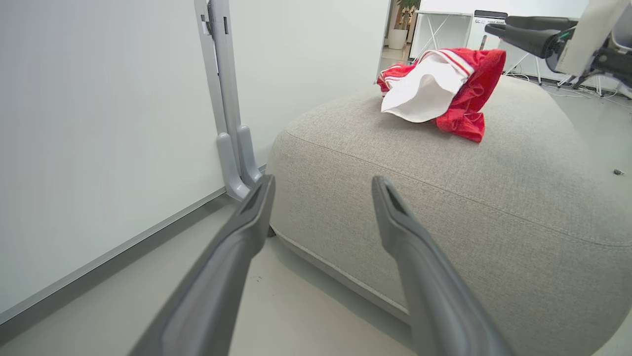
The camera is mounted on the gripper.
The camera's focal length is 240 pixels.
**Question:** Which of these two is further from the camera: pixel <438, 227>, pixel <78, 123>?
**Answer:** pixel <78, 123>

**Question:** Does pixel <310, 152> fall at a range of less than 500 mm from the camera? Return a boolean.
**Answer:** true

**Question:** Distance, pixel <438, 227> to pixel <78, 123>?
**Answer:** 577 mm

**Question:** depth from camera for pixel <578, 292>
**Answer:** 247 mm

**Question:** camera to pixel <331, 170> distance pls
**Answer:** 379 mm

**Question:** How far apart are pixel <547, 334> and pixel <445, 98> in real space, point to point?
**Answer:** 321 mm

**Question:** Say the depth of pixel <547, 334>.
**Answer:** 272 mm

